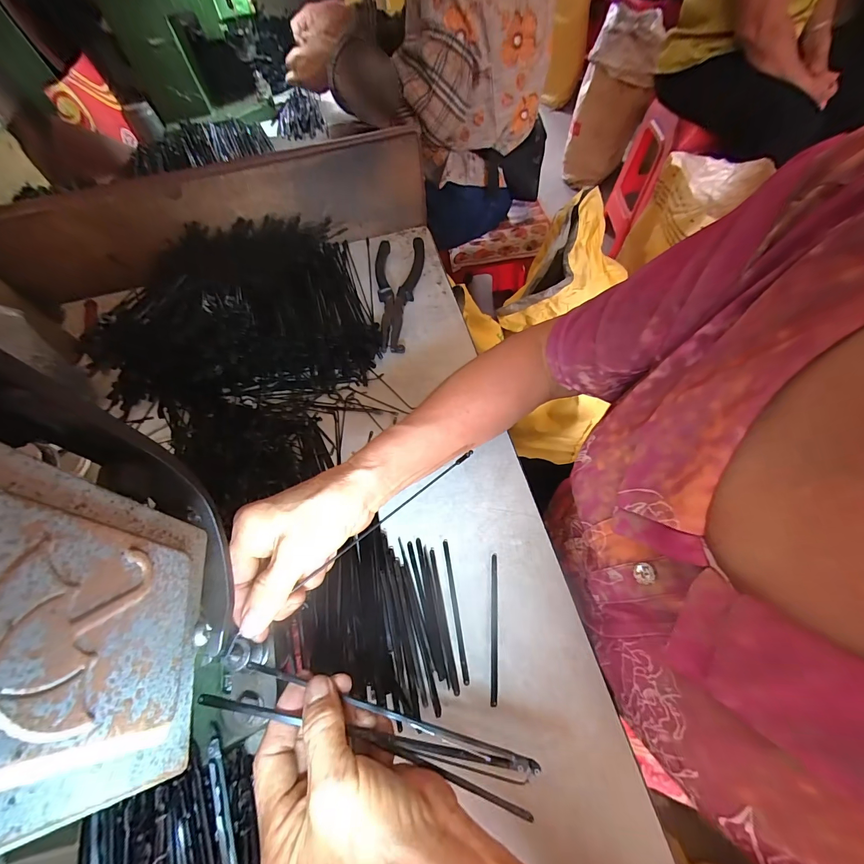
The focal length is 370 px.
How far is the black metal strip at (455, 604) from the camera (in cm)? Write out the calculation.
Edge pixels: (444, 540), (467, 685)
Physical size parallel to the image plane ≈ 11.4 cm
Size in pixels = √((467 − 444)² + (685 − 540)²) = 147 px
Depth = focal length × physical size / size in pixels = 370 × 11.4 / 147 = 28.7 cm
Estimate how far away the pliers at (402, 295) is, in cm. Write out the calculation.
Edge pixels: (387, 240), (387, 350)
Physical size parallel to the image plane ≈ 13.6 cm
Size in pixels = 350 − 240 = 110 px
Depth = focal length × physical size / size in pixels = 370 × 13.6 / 110 = 45.7 cm
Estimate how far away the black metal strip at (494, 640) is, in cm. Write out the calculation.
Edge pixels: (494, 553), (494, 708)
Physical size parallel to the image plane ≈ 11.6 cm
Size in pixels = 708 − 553 = 155 px
Depth = focal length × physical size / size in pixels = 370 × 11.6 / 155 = 27.7 cm
